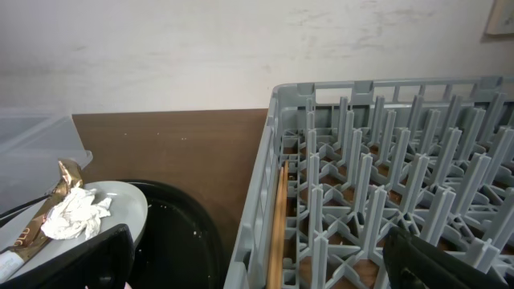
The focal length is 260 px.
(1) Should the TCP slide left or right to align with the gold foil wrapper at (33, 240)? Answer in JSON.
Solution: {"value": "left"}
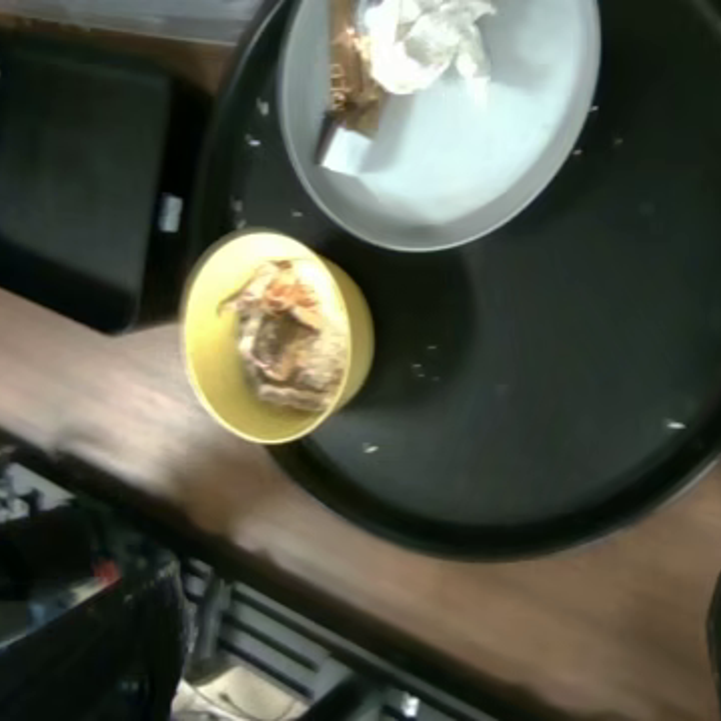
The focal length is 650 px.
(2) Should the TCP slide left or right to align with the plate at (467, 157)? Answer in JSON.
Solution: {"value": "right"}
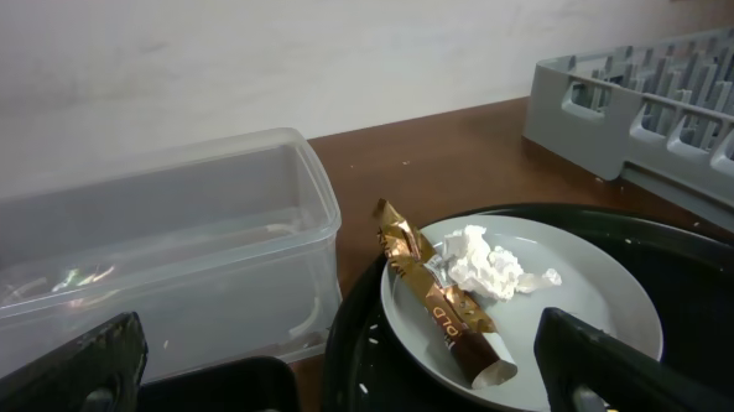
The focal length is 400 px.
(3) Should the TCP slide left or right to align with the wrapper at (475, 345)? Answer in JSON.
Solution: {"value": "right"}
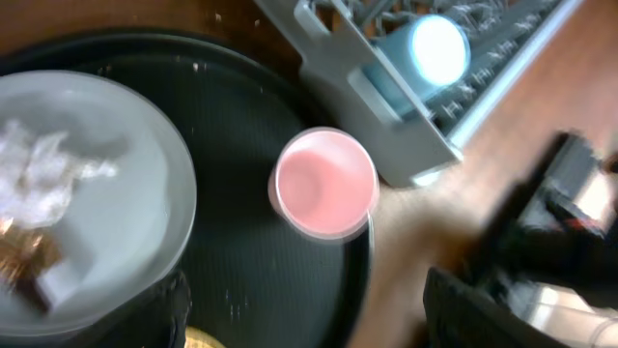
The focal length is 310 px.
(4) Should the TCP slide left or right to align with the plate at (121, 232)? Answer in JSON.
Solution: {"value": "left"}
